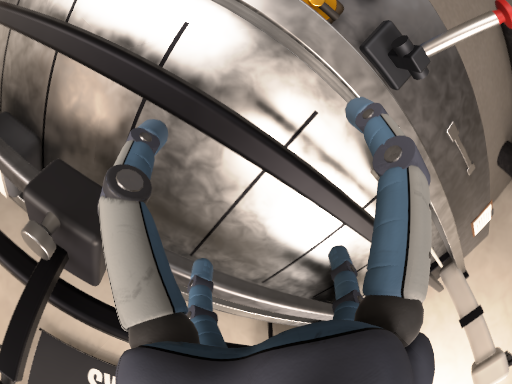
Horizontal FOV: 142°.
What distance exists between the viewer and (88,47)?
0.181m

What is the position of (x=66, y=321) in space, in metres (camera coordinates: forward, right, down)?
(1.540, -2.545, 1.739)

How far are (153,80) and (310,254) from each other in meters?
0.722

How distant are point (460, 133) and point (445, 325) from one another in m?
3.715

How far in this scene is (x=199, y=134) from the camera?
0.455 meters

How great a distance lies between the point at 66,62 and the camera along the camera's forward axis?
0.297 metres

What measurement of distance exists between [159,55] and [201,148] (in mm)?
242

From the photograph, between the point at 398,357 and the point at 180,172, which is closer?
the point at 398,357

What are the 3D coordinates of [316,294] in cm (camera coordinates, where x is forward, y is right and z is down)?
(95.9, 31.6, 53.5)

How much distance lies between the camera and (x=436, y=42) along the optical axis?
23.4cm

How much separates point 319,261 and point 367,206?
30.5 cm

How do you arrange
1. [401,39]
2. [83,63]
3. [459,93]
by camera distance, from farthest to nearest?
1. [459,93]
2. [401,39]
3. [83,63]

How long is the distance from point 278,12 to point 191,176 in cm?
42.6

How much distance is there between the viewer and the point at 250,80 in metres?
0.386

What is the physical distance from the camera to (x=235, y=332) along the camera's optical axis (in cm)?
315.8

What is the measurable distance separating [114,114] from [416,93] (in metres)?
0.846

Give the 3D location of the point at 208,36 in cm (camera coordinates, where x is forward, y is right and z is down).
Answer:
(32.5, -9.5, -31.0)

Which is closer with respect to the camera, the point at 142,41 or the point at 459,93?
the point at 142,41

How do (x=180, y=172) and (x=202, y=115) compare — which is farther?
(x=180, y=172)

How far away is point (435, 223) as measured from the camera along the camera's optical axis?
2.038 ft

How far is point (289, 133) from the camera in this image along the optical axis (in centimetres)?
45.9

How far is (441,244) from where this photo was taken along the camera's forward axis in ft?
2.605

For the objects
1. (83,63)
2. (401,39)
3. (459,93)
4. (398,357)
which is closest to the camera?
(398,357)
